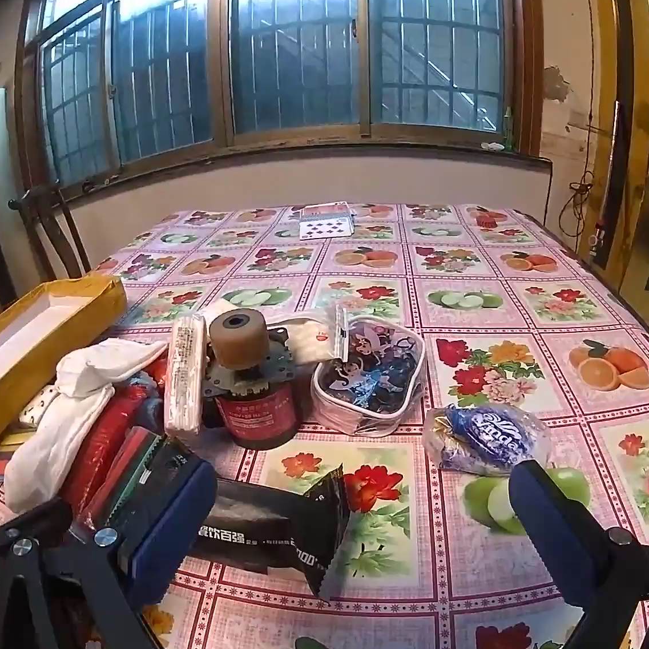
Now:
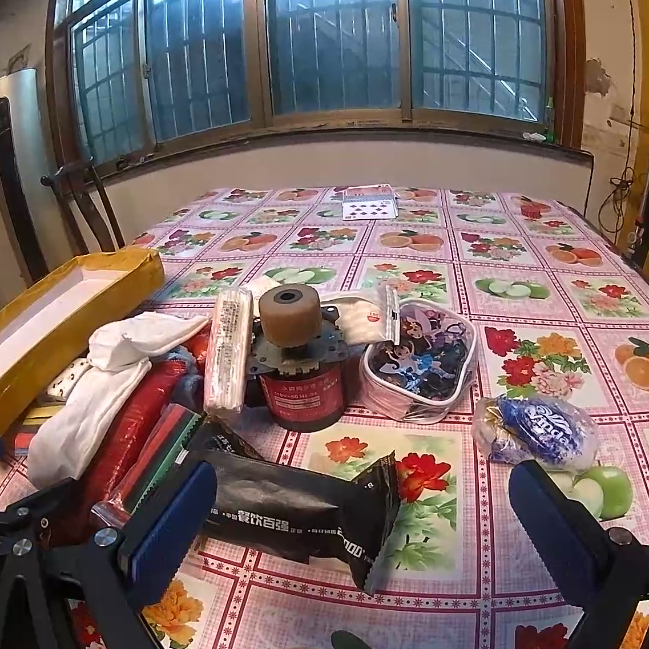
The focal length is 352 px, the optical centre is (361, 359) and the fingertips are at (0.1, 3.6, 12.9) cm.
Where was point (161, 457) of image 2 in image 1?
[127, 478]
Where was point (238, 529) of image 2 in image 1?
[202, 544]
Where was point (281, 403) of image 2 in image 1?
[236, 423]
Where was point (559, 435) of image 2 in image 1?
[507, 441]
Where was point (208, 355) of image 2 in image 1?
[167, 380]
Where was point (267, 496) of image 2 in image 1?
[224, 510]
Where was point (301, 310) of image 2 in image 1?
[249, 334]
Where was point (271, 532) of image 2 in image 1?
[231, 545]
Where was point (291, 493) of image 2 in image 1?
[248, 507]
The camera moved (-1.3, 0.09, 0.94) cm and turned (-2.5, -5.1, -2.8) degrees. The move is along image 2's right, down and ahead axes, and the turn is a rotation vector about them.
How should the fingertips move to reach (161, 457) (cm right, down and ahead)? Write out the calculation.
Same point in image 1: (127, 478)
Lens distortion: too large to triangulate
Depth ≈ 17.1 cm
Right of the camera ≈ -11.3 cm
Down from the camera ≈ 5.6 cm
Offset = (right, down, depth) − fingertips = (-11.3, 5.6, 17.1) − (0.1, 3.6, 12.9) = (-11.4, 2.0, 4.2) cm
Would closing now pinch that exact spot? no
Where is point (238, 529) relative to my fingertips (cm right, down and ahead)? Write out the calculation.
Same point in image 1: (202, 544)
Lens distortion: too large to triangulate
Depth ≈ 14.1 cm
Right of the camera ≈ -5.6 cm
Down from the camera ≈ 7.8 cm
Offset = (right, down, depth) − fingertips = (-5.6, 7.8, 14.1) − (0.1, 3.6, 12.9) = (-5.7, 4.2, 1.2) cm
Would closing now pinch that exact spot? no
